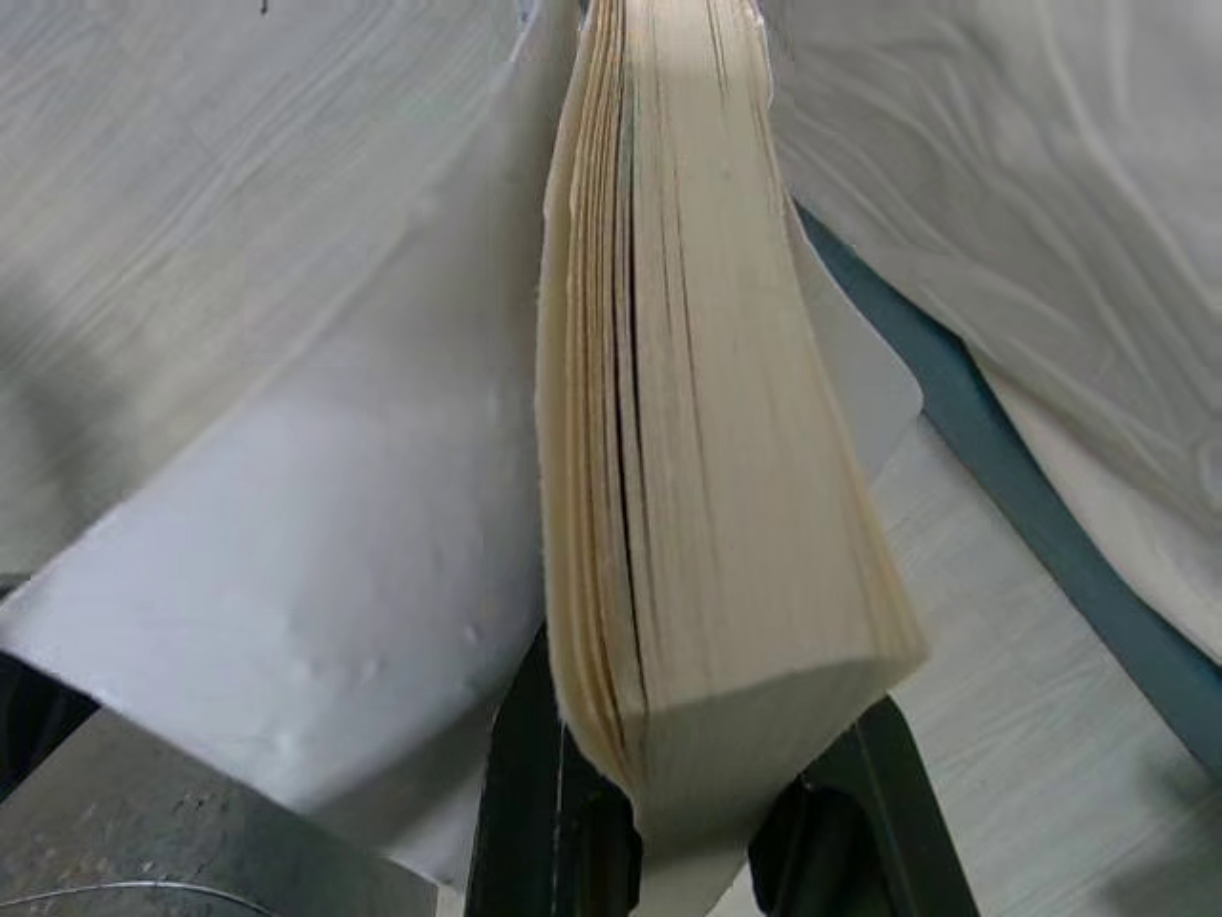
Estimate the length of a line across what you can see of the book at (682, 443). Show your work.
Real span ≈ 8.0 cm
Edge pixels: (581, 37), (772, 801)
Span in the image = √((772 - 581)² + (801 - 37)²) = 788 px
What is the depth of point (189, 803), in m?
0.125
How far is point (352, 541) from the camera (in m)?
0.075
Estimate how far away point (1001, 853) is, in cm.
61.8
